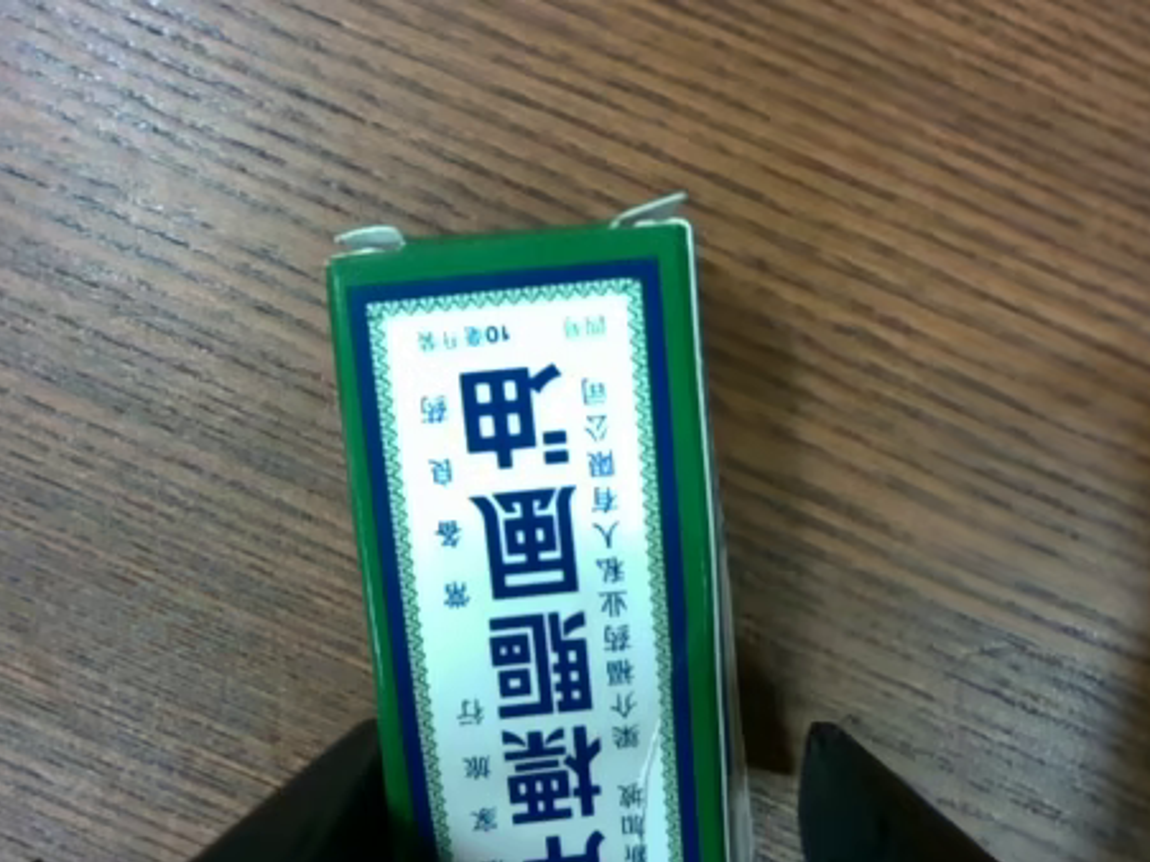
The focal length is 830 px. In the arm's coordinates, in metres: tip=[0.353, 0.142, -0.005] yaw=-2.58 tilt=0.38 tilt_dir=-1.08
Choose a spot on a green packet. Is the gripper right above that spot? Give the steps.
Green packet: at (518, 345)
Where the gripper would land: (597, 760)
Error right in the picture ≈ -0.008 m
Error up in the picture ≈ 0.046 m
Picture right, in the arm's axes = (cos(yaw), sin(yaw)) = (cos(-2.58), sin(-2.58)) = (-0.846, -0.533)
Picture up, in the arm's axes = (-sin(yaw), cos(yaw)) = (0.533, -0.846)
Move = error right · picture right + error up · picture up = -0.008 · (-0.846, -0.533) + 0.046 · (0.533, -0.846) = (0.031, -0.035) m
Goal = tip + move = (0.353, 0.142) + (0.031, -0.035) = (0.384, 0.107) m
Length of the move = √(0.031² + (-0.035)²) = 0.047 m
Lined up (within 0.02 m)? 0.047 ≥ 0.02, so no
